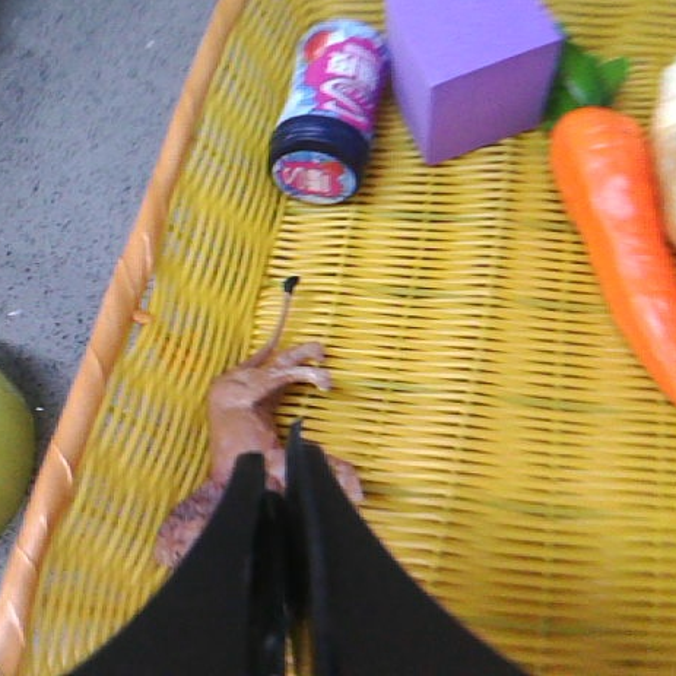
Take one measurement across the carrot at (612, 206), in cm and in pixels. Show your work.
Physical span ≈ 12.6 cm
Edges: (587, 105), (656, 381)
Apparent span = √((656 − 587)² + (381 − 105)²) = 284 px
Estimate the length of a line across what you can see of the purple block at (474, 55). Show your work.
Physical span ≈ 8.0 cm
Edges: (393, 85), (556, 26)
Apparent span = √((556 − 393)² + (85 − 26)²) = 173 px
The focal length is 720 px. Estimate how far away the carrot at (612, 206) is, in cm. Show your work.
Depth = focal length × physical span / apparent span = 720 × 12.6 / 284 = 31.9 cm
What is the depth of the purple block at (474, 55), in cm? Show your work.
Depth = focal length × physical span / apparent span = 720 × 8.0 / 173 = 33.3 cm
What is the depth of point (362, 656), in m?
0.063
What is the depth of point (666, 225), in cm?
29.7
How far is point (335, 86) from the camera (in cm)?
33.7
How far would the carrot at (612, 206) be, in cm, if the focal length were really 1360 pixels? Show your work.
Depth = focal length × physical span / apparent span = 1360 × 12.6 / 284 = 60.3 cm
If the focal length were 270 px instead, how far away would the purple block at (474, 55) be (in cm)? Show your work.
Depth = focal length × physical span / apparent span = 270 × 8.0 / 173 = 12.5 cm
